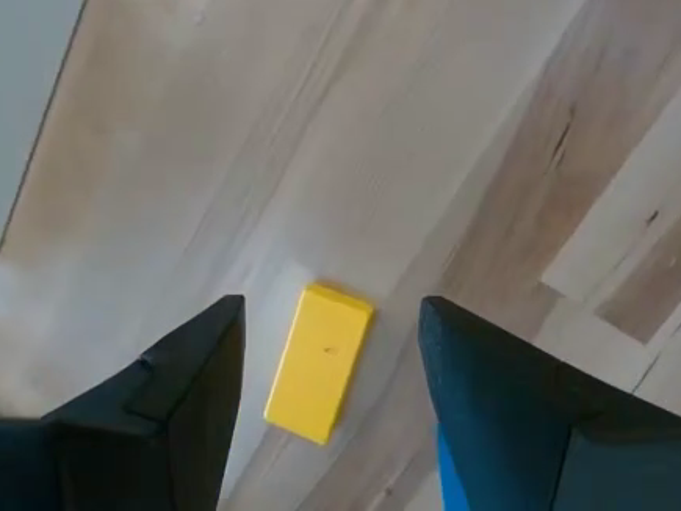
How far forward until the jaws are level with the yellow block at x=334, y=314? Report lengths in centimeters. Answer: around 8.5 cm
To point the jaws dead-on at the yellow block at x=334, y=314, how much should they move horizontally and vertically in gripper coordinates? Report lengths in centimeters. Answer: 0.5 cm to the right, 4.5 cm down
